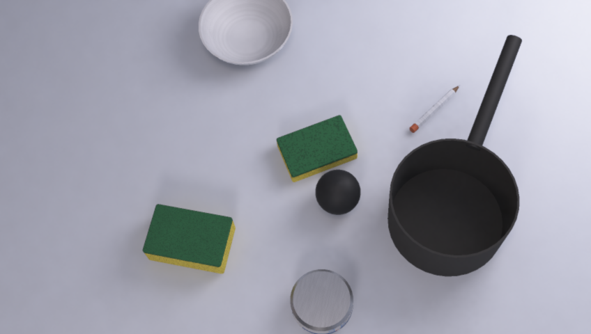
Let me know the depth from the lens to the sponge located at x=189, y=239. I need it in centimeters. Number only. 109.8
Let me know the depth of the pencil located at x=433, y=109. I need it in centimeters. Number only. 119.3
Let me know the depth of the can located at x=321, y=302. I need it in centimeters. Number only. 105.6
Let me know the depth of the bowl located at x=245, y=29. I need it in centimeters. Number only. 127.7
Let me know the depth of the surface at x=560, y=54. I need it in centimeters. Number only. 123.1
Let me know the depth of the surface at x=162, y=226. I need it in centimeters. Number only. 110.8
